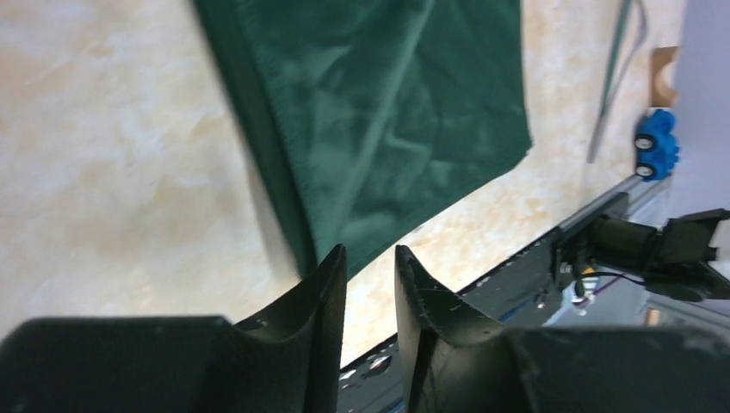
Q: Does the surface at (346, 169) appear deeper in the image than the surface at (130, 141)?
1. No
2. Yes
A: 2
Q: how much farther is the surface at (258, 240) compared to the surface at (469, 331)
1. 6.5 centimeters
2. 13.3 centimeters
3. 3.1 centimeters
4. 1.5 centimeters
A: 2
Q: Any idea how far the surface at (469, 331) is from the surface at (249, 289)?
1. 24.2 centimeters
2. 54.0 centimeters
3. 16.2 centimeters
4. 36.2 centimeters
A: 3
Q: How much depth separates the surface at (170, 43) from the surface at (249, 289)?
1. 12.5 centimeters
2. 4.8 centimeters
3. 7.8 centimeters
4. 3.0 centimeters
A: 2
Q: What depth would a depth sensor at the camera report for the surface at (357, 216)?
1. 23.2 centimeters
2. 46.2 centimeters
3. 92.3 centimeters
A: 1
Q: Work out how far the surface at (346, 169) is from the surface at (357, 216).
1. 1.2 centimeters
2. 3.2 centimeters
3. 2.0 centimeters
4. 0.7 centimeters
A: 2
